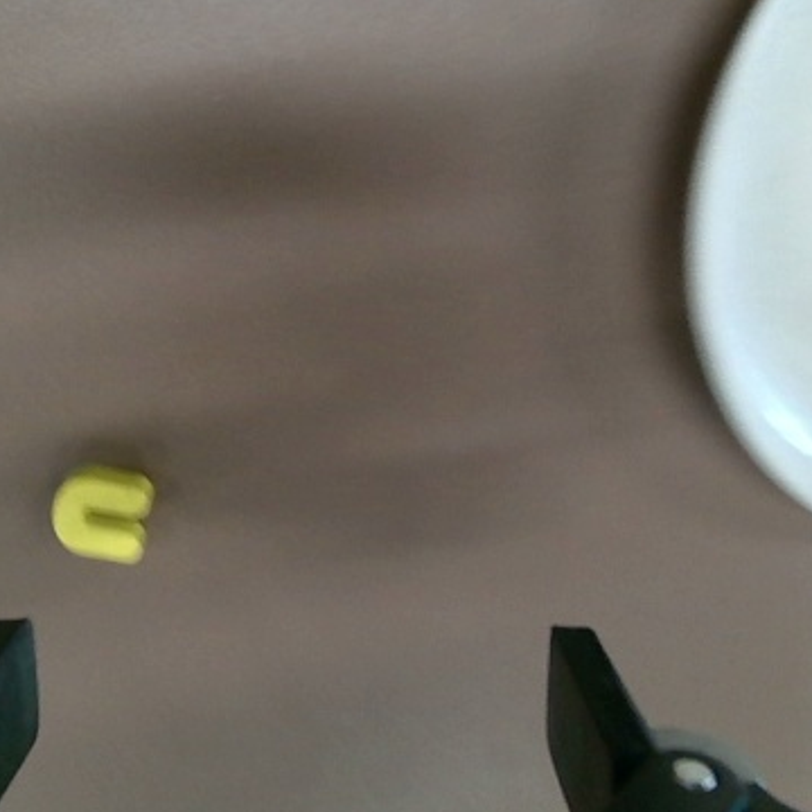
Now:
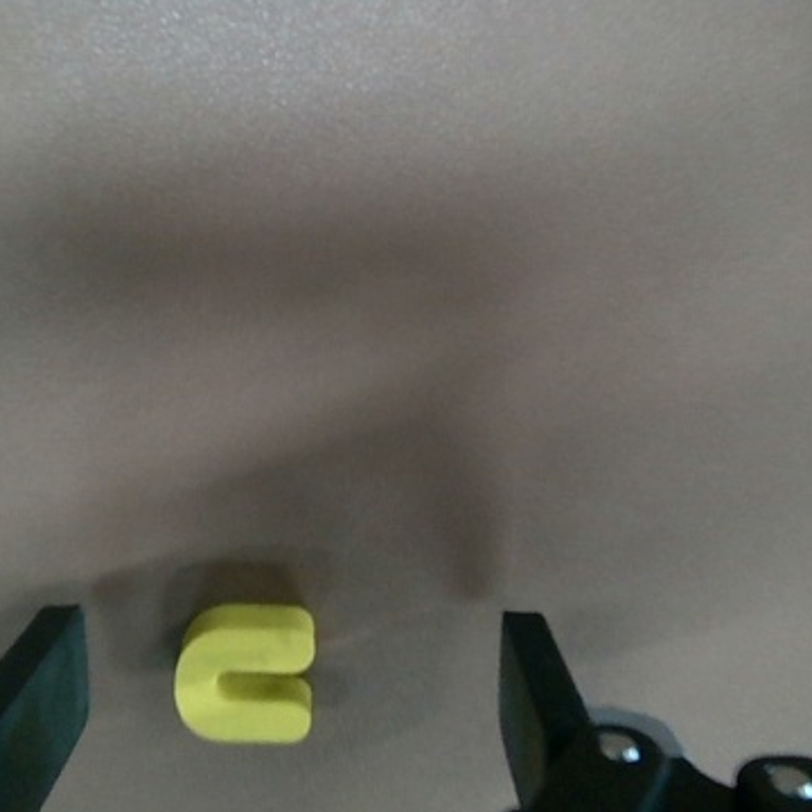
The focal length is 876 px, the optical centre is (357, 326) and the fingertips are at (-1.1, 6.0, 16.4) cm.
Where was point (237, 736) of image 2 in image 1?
[93, 552]
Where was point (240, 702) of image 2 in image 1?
[97, 529]
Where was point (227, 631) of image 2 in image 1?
[92, 482]
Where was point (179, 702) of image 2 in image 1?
[55, 523]
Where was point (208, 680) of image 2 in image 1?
[76, 512]
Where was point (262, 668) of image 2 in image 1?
[113, 511]
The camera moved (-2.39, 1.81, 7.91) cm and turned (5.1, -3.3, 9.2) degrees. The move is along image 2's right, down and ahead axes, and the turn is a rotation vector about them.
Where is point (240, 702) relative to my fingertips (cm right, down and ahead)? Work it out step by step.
Same point in image 1: (97, 529)
Lens distortion: small
Corrected for the turn = (97, 529) rotated by (-5.1, 3.3, -9.2) degrees = (187, 645)
Shift in y = 645 - 702 = -57 px
Pixels from centre = 645 - 326 = 319 px
Depth = (focal length · move down - pixels from centre · move ahead) / shift = (876 · 1.81 - 319 · 7.91) / (-57) = (1585.56 - 2523.29) / (-57) = -937.73 / (-57) = 16.5 cm
Right of the camera = (x - centre x) · depth / focal length = (240 - 357) · 16.5 / 876 = -2.2 cm
Down from the camera = (y - centre y) · depth / focal length = (702 - 326) · 16.5 / 876 = 7.1 cm
From the fingertips = (right, down, depth) - fingertips = (-2.2, 7.1, 16.5) - (-1.1, 6.0, 16.4) = (-1.1, 1.1, 0.1) cm
Between the fingers? maybe
